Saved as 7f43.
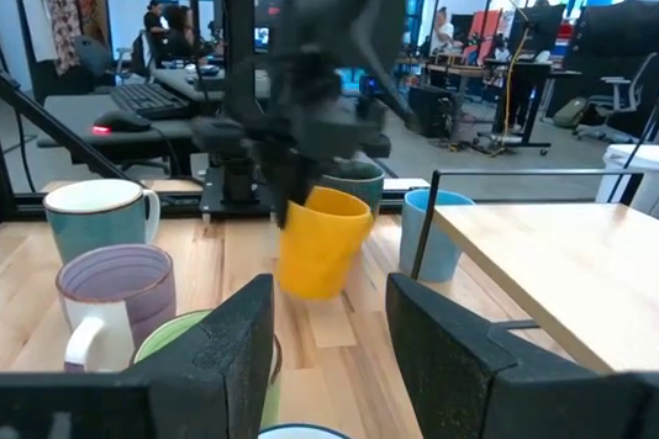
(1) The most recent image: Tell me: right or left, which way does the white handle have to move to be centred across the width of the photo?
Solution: Right.
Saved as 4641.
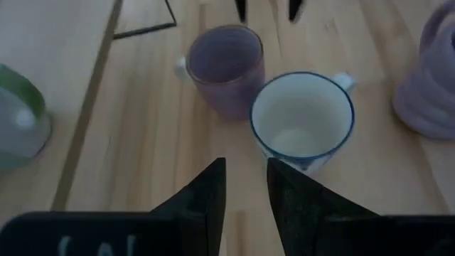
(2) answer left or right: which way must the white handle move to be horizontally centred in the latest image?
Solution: Left.
